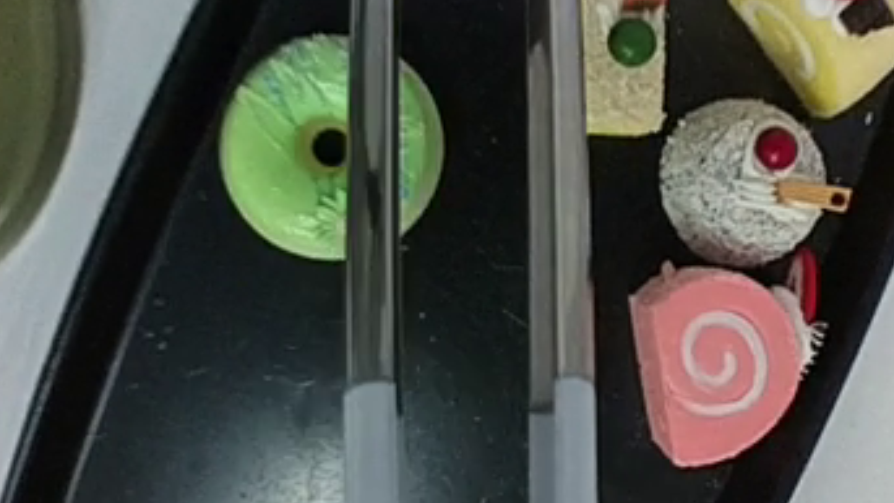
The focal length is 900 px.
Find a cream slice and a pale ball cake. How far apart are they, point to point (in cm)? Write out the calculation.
Cream slice: at (626, 24), depth ≈ 25.3 cm
Pale ball cake: at (744, 181), depth ≈ 26.8 cm
Difference in the image plane ≈ 5.9 cm
Depth difference = 26.8 − 25.3 = 1.5 cm
Total distance = √(difference in the image plane² + depth difference²) = √(5.9² + 1.5²) = 6.1 cm
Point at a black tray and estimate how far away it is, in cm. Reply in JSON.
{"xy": [194, 467], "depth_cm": 28.9}
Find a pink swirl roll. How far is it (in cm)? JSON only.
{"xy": [718, 355], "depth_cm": 26.5}
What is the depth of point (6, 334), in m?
0.285
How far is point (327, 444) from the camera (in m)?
0.292
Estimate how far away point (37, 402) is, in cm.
26.2
